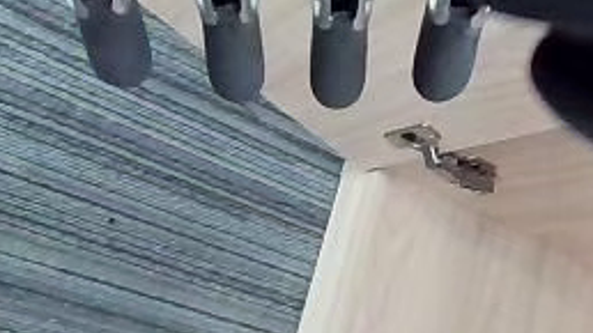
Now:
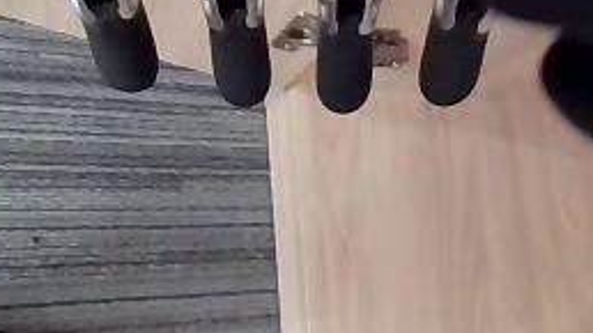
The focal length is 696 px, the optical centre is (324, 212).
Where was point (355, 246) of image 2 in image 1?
[379, 328]
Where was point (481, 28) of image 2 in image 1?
on the gripper
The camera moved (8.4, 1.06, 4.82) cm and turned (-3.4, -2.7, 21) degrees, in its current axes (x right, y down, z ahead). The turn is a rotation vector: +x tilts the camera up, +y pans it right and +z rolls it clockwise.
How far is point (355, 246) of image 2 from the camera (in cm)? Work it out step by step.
In image 1: (379, 328)
Lens distortion: small
With the camera's turn undone = (379, 328) rotated by (3.4, 2.7, -21) degrees = (441, 254)
Parallax in x = 441 − 355 = 86 px
Pixels from centre = 441 − 324 = 117 px
Depth = (focal length × move right − pixels from centre × move ahead) ÷ parallax = (696 × 8.4 − 117 × 4.82) ÷ 86 = (5846.4 − 563.94) ÷ 86 = 5282.46 ÷ 86 = 61.4 cm
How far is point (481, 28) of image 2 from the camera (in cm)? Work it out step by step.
In image 1: it moves with the camera, so can't triangulate
Depth by eye ≈ 12.7 cm
